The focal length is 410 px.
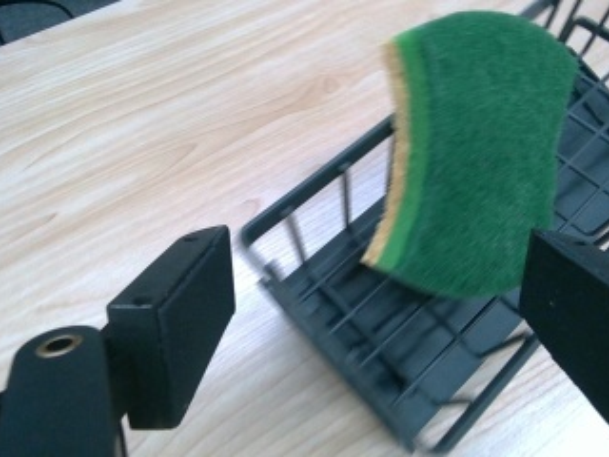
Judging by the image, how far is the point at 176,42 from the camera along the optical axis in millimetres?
332

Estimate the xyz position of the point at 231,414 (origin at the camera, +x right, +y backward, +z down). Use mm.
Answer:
(-37, -213, 95)

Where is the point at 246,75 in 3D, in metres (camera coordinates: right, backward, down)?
(-0.042, -0.310, -0.114)

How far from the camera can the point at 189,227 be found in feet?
0.856

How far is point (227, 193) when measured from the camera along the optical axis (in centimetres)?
26.9

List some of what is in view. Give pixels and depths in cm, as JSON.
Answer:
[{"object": "green sponge", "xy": [474, 155], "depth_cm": 13.8}]

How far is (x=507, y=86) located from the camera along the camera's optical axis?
0.449ft

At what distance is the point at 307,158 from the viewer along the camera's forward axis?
274mm

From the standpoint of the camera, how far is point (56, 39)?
1.134 feet

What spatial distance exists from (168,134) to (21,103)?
4.70 inches

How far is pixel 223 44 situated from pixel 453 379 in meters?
0.287

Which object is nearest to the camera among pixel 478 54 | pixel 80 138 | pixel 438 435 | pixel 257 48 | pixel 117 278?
pixel 478 54

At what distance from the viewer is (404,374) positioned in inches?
8.29

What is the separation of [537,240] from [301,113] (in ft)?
0.743

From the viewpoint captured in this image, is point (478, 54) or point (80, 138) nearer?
point (478, 54)

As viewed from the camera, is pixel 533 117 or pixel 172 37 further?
pixel 172 37

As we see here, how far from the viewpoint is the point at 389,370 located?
0.212 meters

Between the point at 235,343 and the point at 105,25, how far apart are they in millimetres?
285
